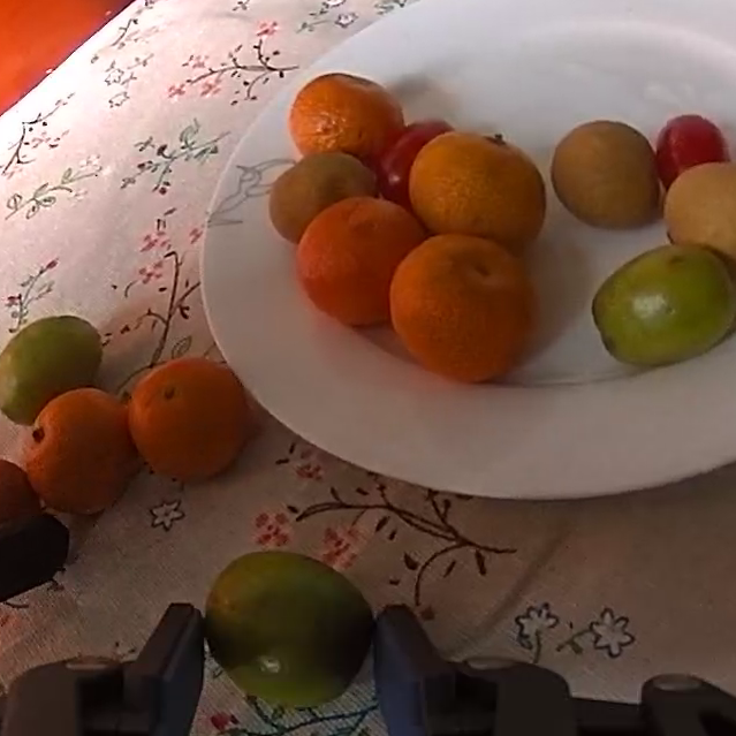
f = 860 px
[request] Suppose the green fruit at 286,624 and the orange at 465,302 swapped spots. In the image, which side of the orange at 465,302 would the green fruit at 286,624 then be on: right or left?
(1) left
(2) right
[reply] 2
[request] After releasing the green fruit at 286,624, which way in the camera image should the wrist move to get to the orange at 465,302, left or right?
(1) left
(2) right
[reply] 2
